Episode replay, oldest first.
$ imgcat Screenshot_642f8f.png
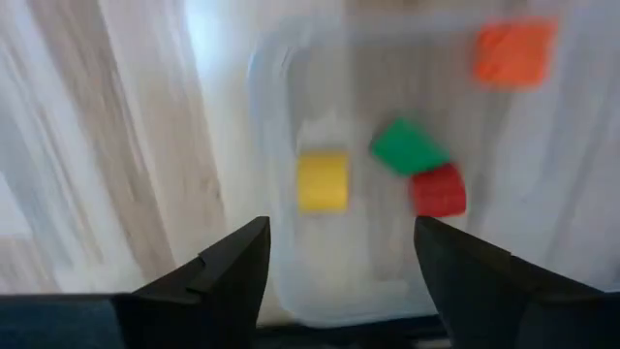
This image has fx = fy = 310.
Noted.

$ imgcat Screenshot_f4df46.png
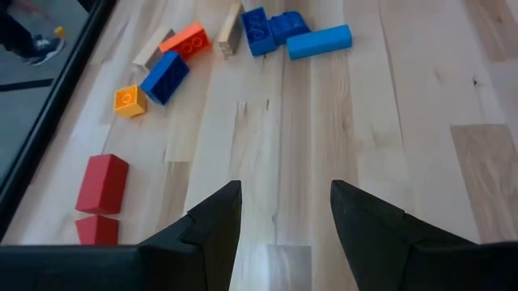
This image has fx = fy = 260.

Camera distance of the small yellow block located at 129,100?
0.333 m

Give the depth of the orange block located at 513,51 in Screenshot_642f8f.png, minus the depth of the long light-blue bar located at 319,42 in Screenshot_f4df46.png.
-0.157 m

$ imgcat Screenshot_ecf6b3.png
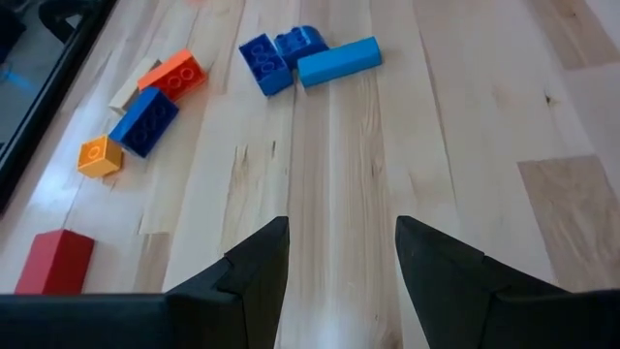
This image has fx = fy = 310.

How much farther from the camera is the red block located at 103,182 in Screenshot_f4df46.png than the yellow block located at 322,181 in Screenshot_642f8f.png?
0.081 m

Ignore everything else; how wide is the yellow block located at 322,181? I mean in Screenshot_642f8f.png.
0.032 m

